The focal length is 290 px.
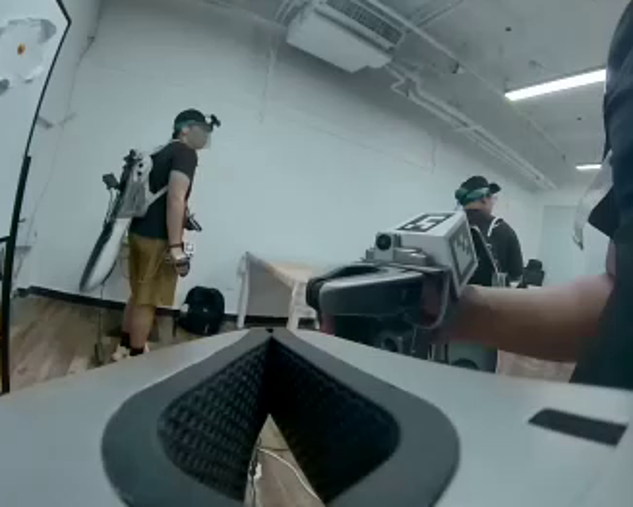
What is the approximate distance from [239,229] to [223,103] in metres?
1.258

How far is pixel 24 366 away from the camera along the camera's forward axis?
121.4 centimetres

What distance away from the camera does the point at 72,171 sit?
1.896 meters

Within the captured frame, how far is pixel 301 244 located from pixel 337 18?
2298 millimetres

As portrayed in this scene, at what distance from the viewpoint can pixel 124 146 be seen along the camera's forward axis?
208.1 centimetres

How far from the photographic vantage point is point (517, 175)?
525.7 centimetres

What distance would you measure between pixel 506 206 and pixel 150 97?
19.461 ft

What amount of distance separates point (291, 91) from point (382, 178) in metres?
1.561

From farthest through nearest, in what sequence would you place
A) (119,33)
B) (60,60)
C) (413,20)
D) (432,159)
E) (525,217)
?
(525,217) → (432,159) → (413,20) → (119,33) → (60,60)

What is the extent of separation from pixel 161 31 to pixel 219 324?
111.40 inches

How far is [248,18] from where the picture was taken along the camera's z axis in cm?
236.5

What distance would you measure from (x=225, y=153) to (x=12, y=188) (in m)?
2.023

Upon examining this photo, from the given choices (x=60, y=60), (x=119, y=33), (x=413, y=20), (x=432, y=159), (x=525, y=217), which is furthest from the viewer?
(x=525, y=217)

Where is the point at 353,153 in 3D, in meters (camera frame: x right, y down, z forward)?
(0.454, -1.149, 3.305)

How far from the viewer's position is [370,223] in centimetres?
360.1

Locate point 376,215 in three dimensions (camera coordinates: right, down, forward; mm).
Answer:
(747, -451, 3627)

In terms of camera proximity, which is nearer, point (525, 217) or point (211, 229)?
point (211, 229)

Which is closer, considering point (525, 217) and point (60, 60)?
point (60, 60)

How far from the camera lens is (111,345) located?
6.072ft

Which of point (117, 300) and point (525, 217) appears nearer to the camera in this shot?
point (117, 300)

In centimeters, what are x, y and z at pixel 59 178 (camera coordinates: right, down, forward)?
(-217.2, -53.5, 184.9)

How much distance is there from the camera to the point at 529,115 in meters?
3.924

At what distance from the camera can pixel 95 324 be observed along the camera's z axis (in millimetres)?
2033
